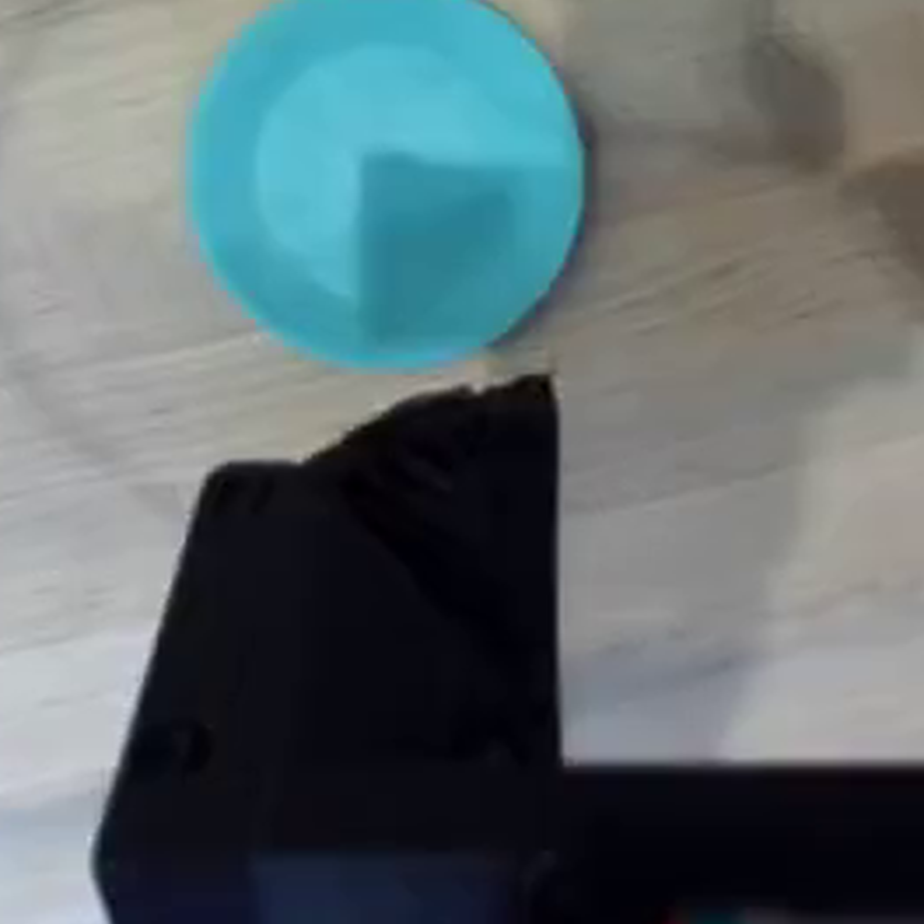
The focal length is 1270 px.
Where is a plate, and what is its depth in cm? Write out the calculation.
Location: (386, 166)
Edge pixels: (187, 173), (582, 173)
Size in the image = 582 - 187 = 395 px
Real size ≈ 11.4 cm
Depth = focal length · real size / size in the image = 1270 · 11.4 / 395 = 36.7 cm
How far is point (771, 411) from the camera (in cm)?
40.4
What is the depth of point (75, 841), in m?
0.42
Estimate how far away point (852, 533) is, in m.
0.41
